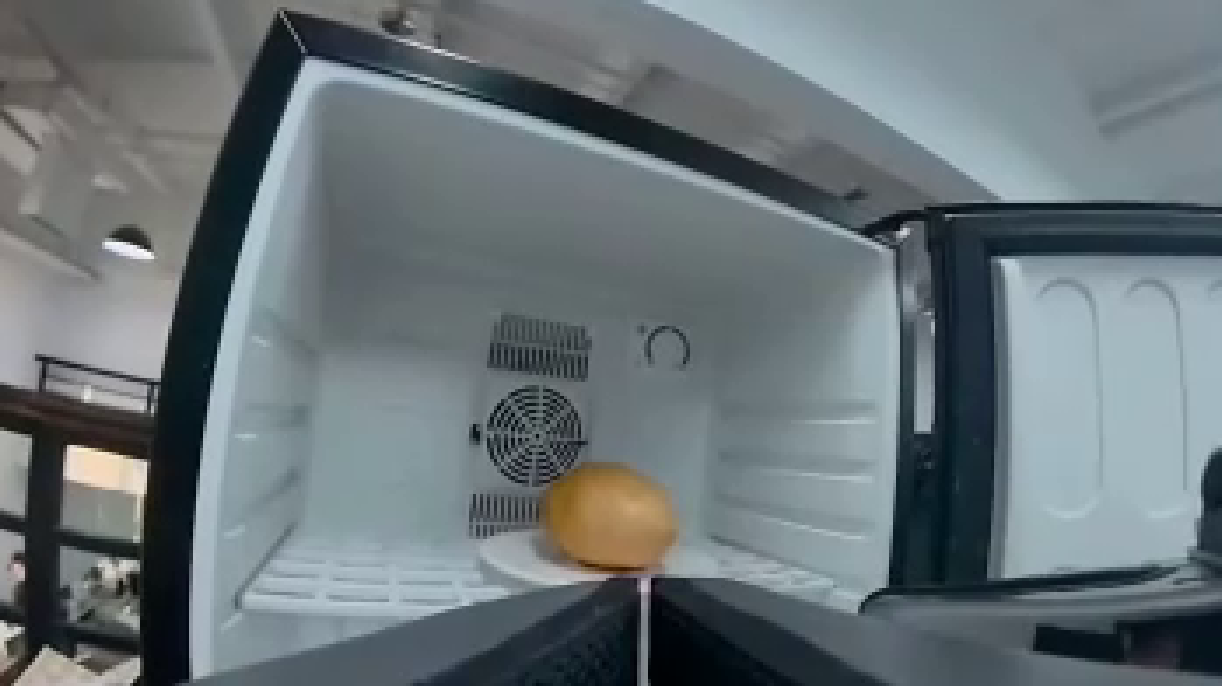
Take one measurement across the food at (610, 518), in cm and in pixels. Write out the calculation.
Real size: about 8.5 cm
Endpoints: (540, 518), (677, 518)
Size in the image = 677 - 540 = 137 px
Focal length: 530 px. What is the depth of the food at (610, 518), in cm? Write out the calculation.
Depth = focal length * real size / size in the image = 530 * 8.5 / 137 = 32.9 cm
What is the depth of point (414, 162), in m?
0.267
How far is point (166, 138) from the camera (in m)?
2.985
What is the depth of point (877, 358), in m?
0.345
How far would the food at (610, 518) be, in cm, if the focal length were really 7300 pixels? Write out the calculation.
Depth = focal length * real size / size in the image = 7300 * 8.5 / 137 = 452.9 cm
